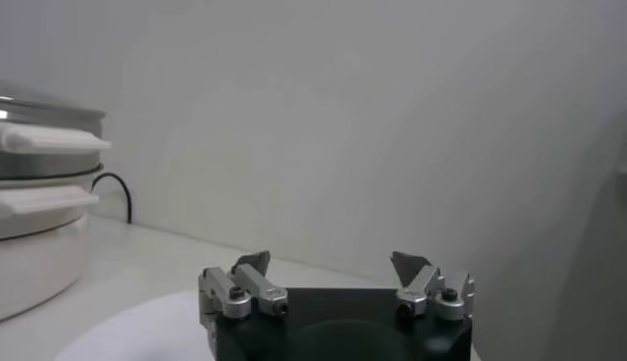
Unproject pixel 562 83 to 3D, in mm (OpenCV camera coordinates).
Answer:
(397, -158, 514)

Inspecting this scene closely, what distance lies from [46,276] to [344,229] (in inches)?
16.68

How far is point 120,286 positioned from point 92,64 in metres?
0.479

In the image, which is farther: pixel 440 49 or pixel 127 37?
pixel 127 37

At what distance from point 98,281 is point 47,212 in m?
0.134

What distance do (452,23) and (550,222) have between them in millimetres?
372

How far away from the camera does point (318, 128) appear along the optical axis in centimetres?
57.9

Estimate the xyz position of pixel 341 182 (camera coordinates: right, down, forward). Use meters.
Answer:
(0.044, 0.002, 0.583)

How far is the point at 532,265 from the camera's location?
550mm

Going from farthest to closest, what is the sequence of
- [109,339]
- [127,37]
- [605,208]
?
1. [127,37]
2. [605,208]
3. [109,339]

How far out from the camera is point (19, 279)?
31.9 centimetres

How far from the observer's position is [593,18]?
1.635 ft

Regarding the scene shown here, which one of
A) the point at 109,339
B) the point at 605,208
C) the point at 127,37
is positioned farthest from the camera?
the point at 127,37

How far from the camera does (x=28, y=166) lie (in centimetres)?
30.3

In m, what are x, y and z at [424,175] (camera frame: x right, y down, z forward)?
(0.188, -0.012, 0.560)

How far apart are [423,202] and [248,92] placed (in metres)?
0.375

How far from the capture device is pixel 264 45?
58.1 centimetres

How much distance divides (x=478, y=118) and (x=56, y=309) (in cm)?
64.1

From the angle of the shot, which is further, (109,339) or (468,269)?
(468,269)

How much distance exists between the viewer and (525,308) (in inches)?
22.05

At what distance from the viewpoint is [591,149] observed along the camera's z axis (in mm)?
518

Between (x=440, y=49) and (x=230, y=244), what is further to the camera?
(x=230, y=244)

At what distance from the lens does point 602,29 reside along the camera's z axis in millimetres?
498
